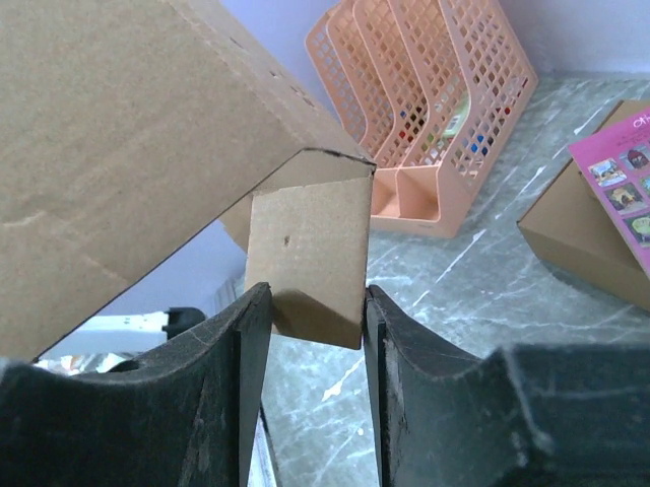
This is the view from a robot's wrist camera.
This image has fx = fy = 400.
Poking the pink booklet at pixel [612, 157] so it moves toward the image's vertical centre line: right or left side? right
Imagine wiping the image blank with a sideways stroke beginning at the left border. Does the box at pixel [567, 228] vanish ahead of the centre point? no
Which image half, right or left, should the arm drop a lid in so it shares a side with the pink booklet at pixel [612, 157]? right
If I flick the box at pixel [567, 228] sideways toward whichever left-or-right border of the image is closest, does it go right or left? right
